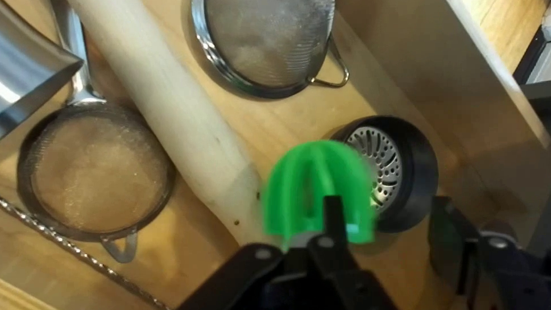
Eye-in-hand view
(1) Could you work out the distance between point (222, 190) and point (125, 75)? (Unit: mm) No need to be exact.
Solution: 75 millimeters.
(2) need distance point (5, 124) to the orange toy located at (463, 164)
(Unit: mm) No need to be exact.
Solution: I can't see the orange toy here.
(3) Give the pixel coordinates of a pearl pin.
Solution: The camera can't see the pearl pin from here.
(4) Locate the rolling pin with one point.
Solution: (171, 88)
